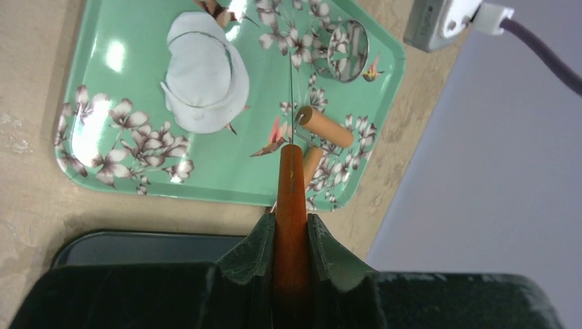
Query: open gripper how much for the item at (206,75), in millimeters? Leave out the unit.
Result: 89
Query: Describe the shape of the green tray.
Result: It is a rectangle with rounded corners.
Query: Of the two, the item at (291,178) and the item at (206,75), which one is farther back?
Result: item at (206,75)
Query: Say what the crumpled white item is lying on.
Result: the green floral tray
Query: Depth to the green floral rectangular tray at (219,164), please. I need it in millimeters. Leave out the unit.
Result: 381
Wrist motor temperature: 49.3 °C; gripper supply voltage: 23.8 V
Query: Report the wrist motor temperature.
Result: The wrist motor temperature is 49.3 °C.
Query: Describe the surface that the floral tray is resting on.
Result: a beige, speckled surface
